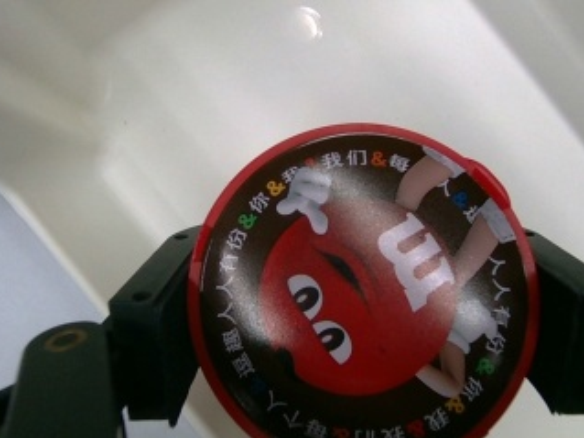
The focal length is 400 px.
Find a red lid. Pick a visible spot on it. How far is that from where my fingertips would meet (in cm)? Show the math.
Where the fingertips would meet: pixel (347, 243), depth ≈ 11.2 cm
Red lid: pixel (363, 288), depth ≈ 7.4 cm
Forward = object depth - fingertip depth = 7.4 - 11.2 = -3.8 cm
Right of the fingertips ≈ 0.0 cm
Down from the fingertips ≈ 0.6 cm
Straight-line distance = √(forward² + right² + down²) = √((-3.8)² + 0.0² + 0.6²) = 3.8 cm
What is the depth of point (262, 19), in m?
0.15
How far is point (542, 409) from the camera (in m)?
0.16
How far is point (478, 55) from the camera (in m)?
0.16
